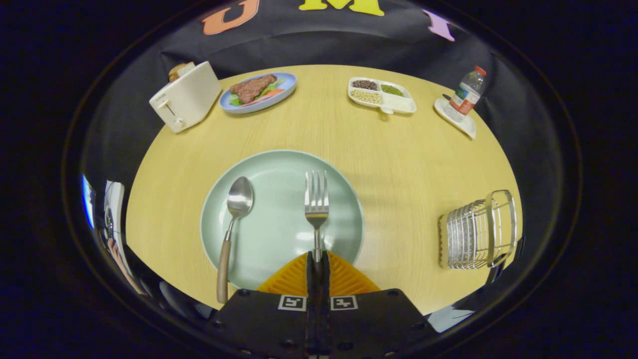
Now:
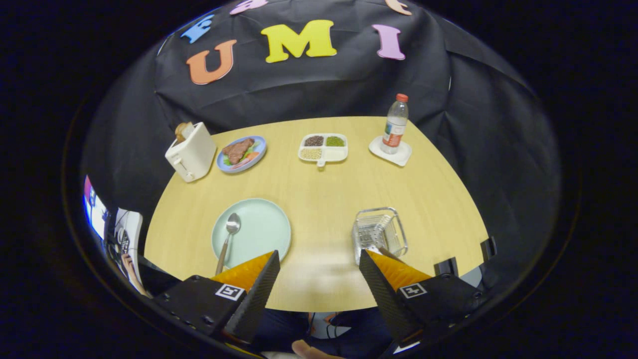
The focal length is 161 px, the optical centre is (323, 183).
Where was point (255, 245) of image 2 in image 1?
[283, 240]
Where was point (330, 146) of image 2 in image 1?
[390, 94]
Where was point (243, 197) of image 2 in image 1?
[260, 149]
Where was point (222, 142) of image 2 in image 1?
[230, 85]
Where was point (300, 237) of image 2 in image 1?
[370, 225]
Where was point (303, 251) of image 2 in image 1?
[376, 250]
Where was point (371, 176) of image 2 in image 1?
[445, 141]
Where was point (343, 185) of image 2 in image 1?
[418, 145]
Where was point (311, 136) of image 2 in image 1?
[360, 80]
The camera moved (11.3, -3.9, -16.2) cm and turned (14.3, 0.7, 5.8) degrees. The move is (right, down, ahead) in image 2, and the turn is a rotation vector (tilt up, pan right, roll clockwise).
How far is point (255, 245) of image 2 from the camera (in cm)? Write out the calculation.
Same point in image 1: (283, 240)
Lens distortion: too large to triangulate
Depth by eye: about 30.8 cm
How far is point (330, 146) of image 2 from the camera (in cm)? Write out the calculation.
Same point in image 1: (390, 94)
Lens distortion: too large to triangulate
Depth by eye: about 52.7 cm
